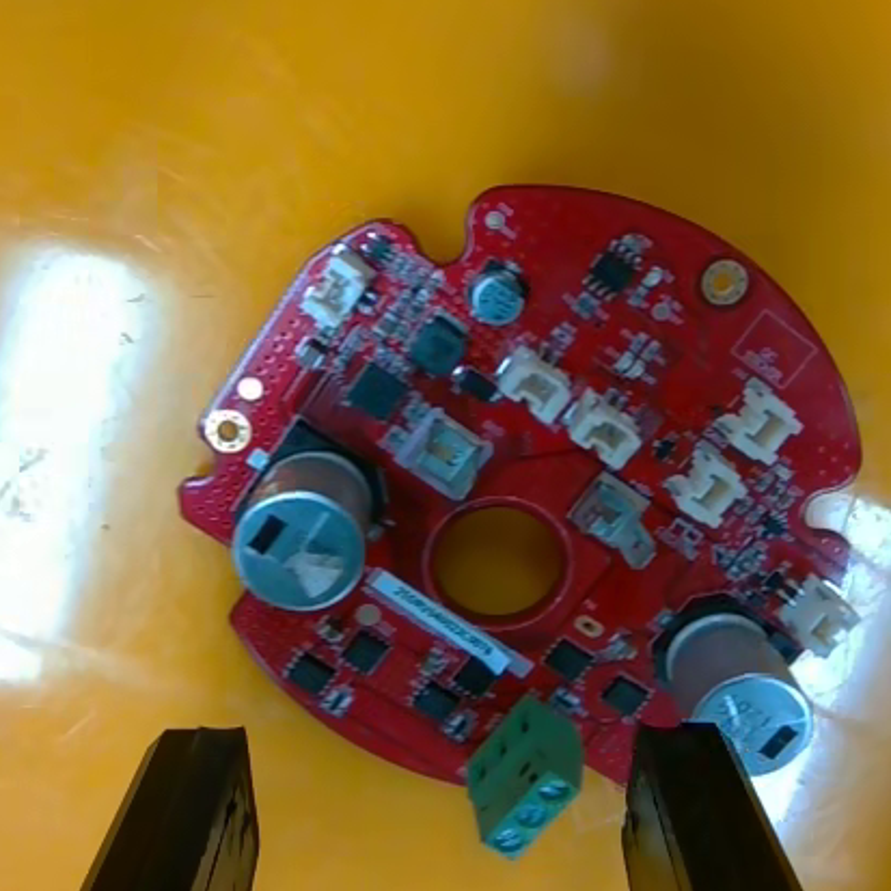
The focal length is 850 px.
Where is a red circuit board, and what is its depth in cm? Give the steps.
Pixel: (661, 352)
Opposite edges: (296, 699), (741, 254)
Size in the image = √((741 - 296)² + (699 - 254)²) = 629 px
Actual size ≈ 9.0 cm
Distance from the camera = focal length · actual size / size in the image = 850 · 9.0 / 629 = 12.2 cm
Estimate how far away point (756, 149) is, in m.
0.125
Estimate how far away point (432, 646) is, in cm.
12.4
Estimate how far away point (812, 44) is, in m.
0.124
